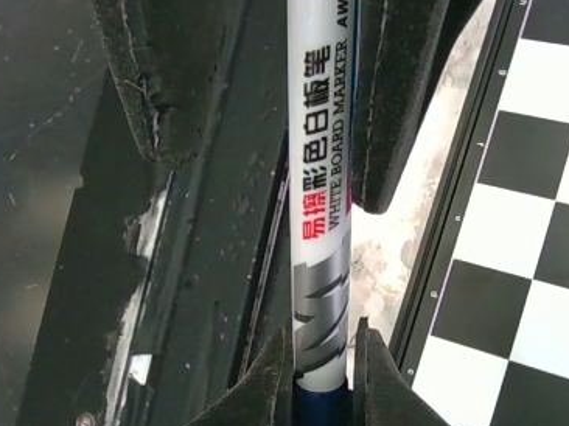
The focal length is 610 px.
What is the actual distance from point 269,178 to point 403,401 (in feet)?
0.803

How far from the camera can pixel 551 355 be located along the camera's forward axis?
0.237 metres

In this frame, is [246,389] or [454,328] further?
[454,328]

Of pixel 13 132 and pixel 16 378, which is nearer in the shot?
pixel 16 378

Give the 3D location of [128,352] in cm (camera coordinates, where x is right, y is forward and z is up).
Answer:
(-8.4, 33.7, -7.6)

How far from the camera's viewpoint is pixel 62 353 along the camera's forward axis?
0.352m

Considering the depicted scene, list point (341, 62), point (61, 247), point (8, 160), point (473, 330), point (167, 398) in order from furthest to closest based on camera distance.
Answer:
point (8, 160)
point (61, 247)
point (167, 398)
point (473, 330)
point (341, 62)

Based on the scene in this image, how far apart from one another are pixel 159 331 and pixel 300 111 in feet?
0.866

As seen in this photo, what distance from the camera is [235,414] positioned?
0.092 m

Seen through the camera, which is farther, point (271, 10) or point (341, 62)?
point (271, 10)

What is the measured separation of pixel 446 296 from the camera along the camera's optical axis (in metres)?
0.260

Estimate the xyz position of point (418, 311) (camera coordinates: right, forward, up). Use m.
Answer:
(0.060, 0.264, -0.044)

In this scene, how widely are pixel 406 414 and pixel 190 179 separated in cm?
27.5

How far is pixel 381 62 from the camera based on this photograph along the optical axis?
72 millimetres

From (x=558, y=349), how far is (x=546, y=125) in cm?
9.8

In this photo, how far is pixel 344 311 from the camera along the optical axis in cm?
10.6

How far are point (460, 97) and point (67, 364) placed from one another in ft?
0.843

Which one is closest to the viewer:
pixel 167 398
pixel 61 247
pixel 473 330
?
pixel 473 330

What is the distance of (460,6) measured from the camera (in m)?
0.094

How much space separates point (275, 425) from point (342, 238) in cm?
3.1

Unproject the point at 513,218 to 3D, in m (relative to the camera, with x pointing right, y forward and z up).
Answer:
(0.100, 0.257, -0.002)

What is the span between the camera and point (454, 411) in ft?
0.808

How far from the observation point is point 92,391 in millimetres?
339
